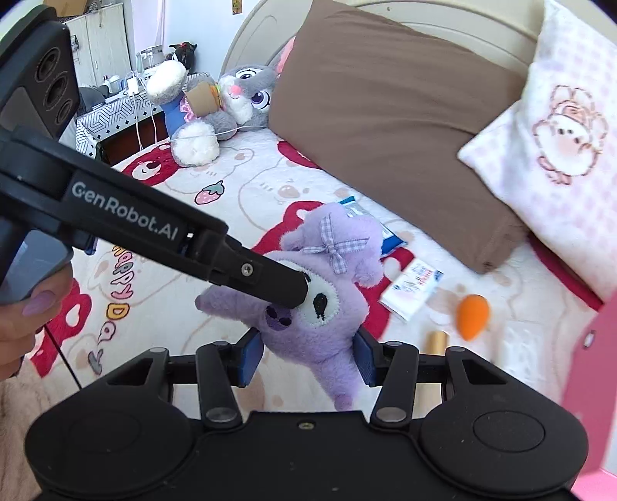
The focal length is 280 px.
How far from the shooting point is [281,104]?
24.06 inches

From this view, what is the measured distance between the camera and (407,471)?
4.1 cm

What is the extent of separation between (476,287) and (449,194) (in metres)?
0.13

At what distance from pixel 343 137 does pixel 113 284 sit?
0.47 metres

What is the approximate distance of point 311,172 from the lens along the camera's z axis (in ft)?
1.80

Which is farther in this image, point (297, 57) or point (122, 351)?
point (297, 57)

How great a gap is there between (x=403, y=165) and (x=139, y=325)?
0.44m

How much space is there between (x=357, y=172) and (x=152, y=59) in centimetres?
145.0

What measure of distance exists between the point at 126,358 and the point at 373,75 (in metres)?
0.58

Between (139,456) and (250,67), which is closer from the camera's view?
(139,456)

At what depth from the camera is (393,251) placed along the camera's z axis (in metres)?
0.37

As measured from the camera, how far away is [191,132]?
1.939 ft

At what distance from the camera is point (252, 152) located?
0.64 meters

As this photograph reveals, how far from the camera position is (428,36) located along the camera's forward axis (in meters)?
0.38

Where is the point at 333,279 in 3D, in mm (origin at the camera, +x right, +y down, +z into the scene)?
(13, 6, 134)

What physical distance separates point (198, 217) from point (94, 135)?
1.37m

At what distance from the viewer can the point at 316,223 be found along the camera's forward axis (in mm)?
149

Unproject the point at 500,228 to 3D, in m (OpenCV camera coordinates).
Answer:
(0.255, -0.050, 0.311)

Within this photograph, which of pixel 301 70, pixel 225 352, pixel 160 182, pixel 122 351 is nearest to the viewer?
pixel 225 352

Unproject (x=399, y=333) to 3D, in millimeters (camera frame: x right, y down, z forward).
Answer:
(104, 74, 301)

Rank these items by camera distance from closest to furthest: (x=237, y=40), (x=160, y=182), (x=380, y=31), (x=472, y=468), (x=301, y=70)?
(x=472, y=468), (x=380, y=31), (x=301, y=70), (x=160, y=182), (x=237, y=40)

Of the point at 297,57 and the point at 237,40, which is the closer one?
the point at 297,57

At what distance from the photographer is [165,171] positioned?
24.94 inches
